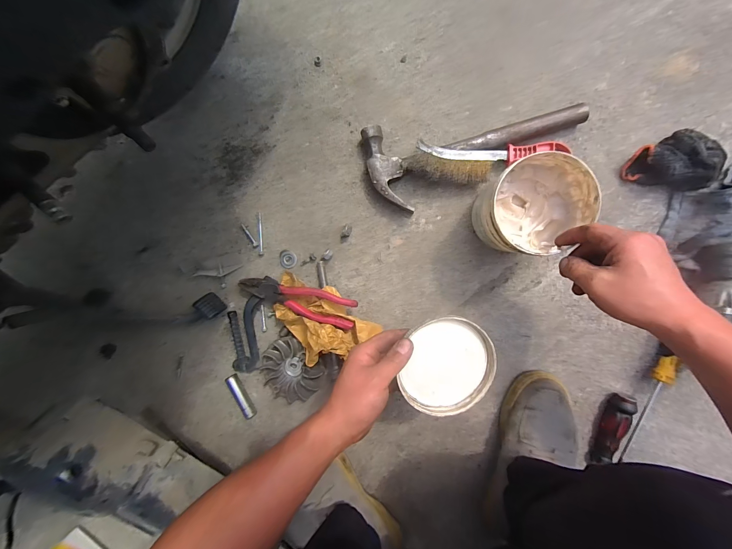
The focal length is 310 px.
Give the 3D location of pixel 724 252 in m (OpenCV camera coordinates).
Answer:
(0.485, -0.029, 0.417)

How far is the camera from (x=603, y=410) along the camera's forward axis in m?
0.475

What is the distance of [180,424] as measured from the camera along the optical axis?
0.551 metres

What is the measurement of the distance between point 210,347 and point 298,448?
0.315 m

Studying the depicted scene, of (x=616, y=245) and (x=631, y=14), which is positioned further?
(x=631, y=14)

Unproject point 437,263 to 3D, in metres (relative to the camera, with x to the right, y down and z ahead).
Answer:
(0.115, -0.017, 0.495)

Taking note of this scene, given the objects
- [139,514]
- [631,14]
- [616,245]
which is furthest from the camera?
[631,14]

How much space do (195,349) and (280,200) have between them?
0.300m

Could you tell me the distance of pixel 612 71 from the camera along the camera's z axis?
445mm

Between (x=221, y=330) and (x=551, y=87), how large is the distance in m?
0.654

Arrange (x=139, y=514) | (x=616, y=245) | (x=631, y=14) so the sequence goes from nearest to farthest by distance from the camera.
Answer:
(x=616, y=245)
(x=139, y=514)
(x=631, y=14)

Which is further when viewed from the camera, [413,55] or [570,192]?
[413,55]

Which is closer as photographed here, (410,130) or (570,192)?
(570,192)

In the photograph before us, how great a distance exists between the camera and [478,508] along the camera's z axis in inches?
19.67

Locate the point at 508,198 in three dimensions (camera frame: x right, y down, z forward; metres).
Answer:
(0.197, -0.105, 0.425)

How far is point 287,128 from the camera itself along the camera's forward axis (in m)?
0.506

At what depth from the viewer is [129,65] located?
1.051 ft

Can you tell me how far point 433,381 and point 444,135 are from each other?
1.210 feet

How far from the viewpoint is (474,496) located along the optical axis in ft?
1.651

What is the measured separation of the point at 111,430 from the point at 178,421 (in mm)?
201

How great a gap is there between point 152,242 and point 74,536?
21.77 inches

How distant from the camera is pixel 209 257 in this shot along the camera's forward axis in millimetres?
519

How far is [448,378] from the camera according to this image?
393 mm
